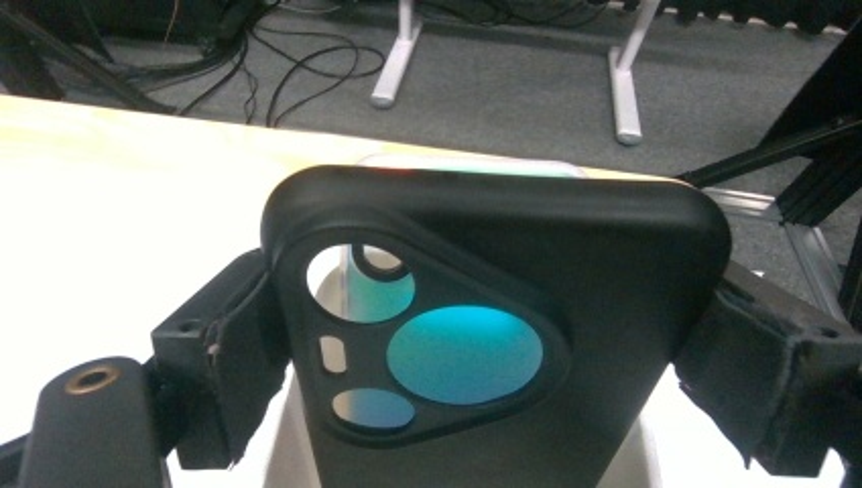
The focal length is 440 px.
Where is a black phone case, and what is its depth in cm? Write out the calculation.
Location: (509, 336)
Opposite edges: (287, 327), (690, 327)
Size in pixels = 690 - 287 = 403 px
Actual size ≈ 7.2 cm
Distance = focal length × actual size / size in pixels = 440 × 7.2 / 403 = 7.9 cm
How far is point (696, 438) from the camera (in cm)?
20.5
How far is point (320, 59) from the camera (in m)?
1.493
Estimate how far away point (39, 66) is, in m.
1.200
